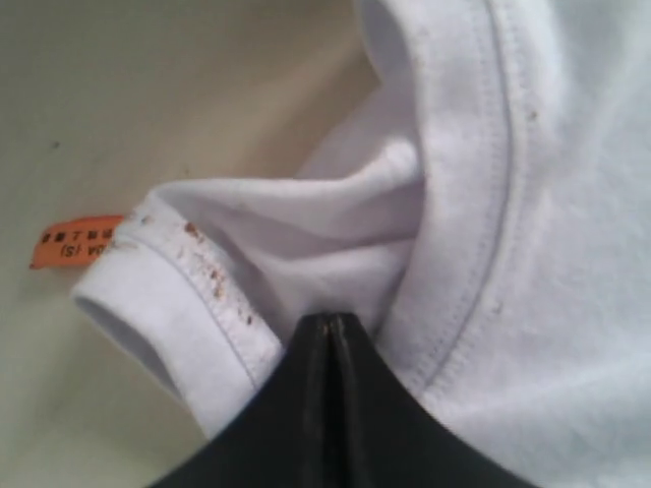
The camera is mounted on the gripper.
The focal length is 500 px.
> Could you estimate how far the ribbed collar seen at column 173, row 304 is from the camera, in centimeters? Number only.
12.4
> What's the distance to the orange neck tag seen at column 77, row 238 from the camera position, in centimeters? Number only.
14.7
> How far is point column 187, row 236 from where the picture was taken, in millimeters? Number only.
129
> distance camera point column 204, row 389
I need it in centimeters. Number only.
12.1
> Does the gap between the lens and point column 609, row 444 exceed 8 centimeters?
Yep.
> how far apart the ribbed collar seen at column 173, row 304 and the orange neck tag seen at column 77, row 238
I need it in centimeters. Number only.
4.4
